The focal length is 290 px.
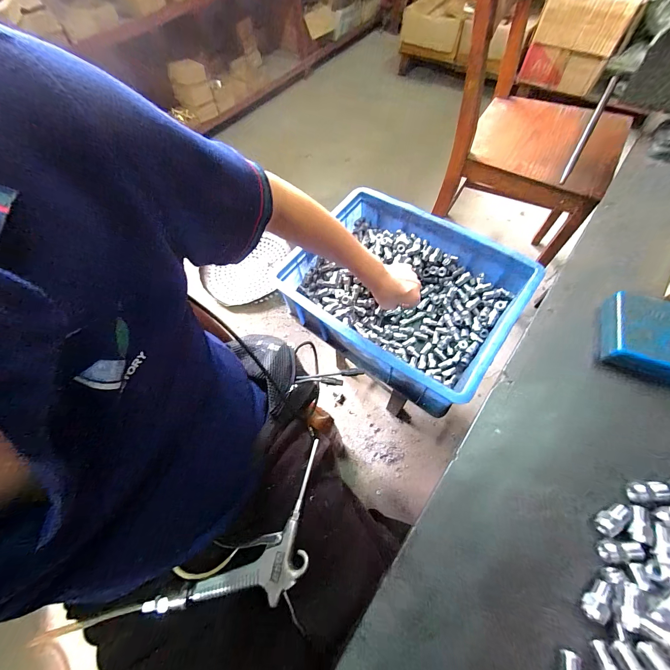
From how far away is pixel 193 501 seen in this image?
338 mm

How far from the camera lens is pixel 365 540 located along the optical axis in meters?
0.327

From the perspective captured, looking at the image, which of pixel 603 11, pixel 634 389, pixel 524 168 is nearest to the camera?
pixel 634 389

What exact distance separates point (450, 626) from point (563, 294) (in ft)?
1.297

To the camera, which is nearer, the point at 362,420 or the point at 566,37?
the point at 362,420

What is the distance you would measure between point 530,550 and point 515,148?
885 millimetres

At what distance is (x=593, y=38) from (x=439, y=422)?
191.1cm

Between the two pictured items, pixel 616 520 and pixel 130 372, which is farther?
pixel 616 520

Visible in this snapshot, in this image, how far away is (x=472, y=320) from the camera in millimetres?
567

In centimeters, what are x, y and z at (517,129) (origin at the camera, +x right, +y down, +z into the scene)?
(50.0, -56.3, 78.8)

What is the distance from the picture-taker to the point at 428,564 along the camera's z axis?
0.854 feet

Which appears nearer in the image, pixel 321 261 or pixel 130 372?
pixel 130 372

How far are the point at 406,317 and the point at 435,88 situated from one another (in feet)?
7.166

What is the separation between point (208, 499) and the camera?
0.345 m

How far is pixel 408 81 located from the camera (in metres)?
2.003

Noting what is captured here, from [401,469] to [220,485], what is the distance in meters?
0.607

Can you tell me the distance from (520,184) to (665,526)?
0.742 m

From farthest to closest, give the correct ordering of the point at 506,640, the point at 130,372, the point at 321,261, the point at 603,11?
the point at 603,11 > the point at 321,261 > the point at 506,640 > the point at 130,372

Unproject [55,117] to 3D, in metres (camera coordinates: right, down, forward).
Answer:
(-0.130, -0.102, 0.134)

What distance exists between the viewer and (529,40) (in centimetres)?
145.8

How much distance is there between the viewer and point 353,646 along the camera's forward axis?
0.241 meters

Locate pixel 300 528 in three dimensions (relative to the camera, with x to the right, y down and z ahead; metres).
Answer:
(-0.040, 0.227, 0.338)

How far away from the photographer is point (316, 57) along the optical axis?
202.8 centimetres
